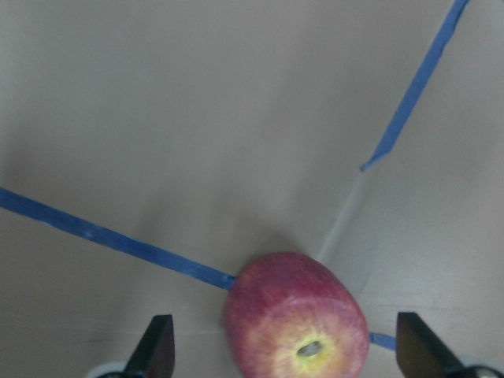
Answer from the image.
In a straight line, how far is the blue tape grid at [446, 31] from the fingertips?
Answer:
Around 19.5 centimeters to the blue tape grid at [446, 31].
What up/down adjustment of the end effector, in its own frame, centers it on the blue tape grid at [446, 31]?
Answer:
In the tool frame, the vertical correction needed to align with the blue tape grid at [446, 31] is 14.6 centimeters up.
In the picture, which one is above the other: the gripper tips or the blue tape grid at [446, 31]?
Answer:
In the picture, the blue tape grid at [446, 31] is above the gripper tips.
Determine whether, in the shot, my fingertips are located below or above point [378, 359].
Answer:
In the shot, the fingertips are above point [378, 359].
